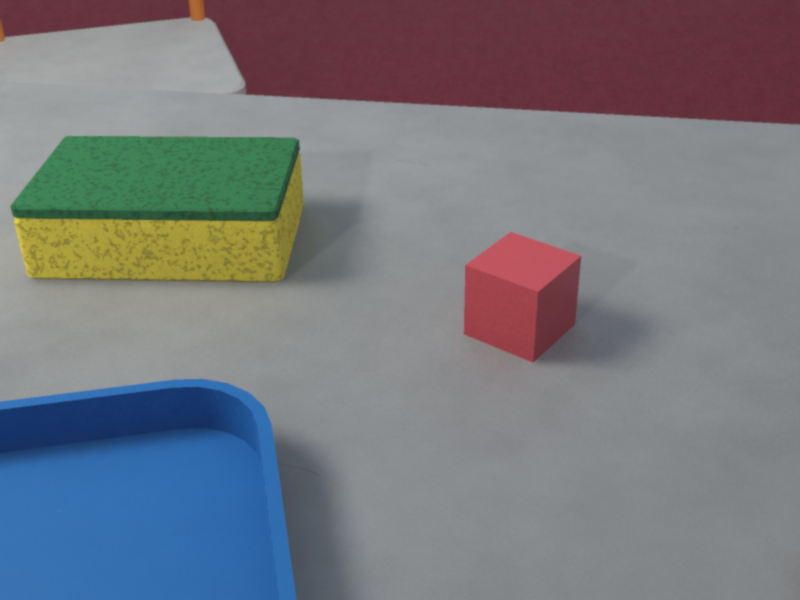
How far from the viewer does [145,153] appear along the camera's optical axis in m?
0.479

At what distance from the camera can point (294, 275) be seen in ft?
1.498

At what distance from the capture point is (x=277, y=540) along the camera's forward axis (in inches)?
11.57

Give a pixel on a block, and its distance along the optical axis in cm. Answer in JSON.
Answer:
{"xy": [521, 295], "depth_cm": 38.8}

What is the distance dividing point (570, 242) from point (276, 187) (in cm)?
13.8

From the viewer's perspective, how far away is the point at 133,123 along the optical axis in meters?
0.602

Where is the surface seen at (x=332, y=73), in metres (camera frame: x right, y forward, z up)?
(-0.201, 3.071, 0.674)

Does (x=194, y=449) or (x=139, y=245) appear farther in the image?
(x=139, y=245)

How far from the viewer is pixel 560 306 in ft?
1.322

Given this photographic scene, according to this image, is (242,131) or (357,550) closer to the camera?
(357,550)

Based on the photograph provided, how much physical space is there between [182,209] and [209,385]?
10.6cm

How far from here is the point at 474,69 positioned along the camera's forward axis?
10.109 ft

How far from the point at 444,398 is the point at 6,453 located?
0.508 feet

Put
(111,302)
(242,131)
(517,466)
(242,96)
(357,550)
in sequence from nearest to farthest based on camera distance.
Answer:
(357,550) → (517,466) → (111,302) → (242,131) → (242,96)

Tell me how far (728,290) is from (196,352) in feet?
0.737

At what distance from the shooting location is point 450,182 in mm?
531

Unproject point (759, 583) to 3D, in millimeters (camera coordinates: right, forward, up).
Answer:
(106, 306, -84)

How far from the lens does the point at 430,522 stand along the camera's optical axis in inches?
12.94
